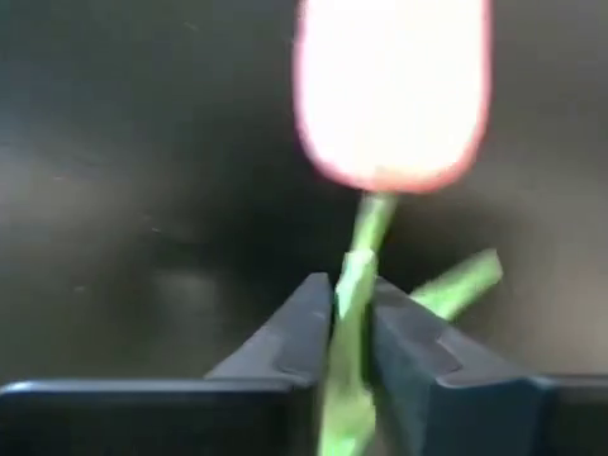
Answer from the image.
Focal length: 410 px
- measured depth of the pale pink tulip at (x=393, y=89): 9.9 cm
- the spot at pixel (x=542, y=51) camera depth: 11.0 cm
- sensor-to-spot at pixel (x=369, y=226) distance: 11.5 cm
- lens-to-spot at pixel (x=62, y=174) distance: 11.2 cm
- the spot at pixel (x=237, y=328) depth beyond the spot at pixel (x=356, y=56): 2.1 cm
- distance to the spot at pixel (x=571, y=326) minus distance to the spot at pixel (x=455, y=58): 2.2 cm
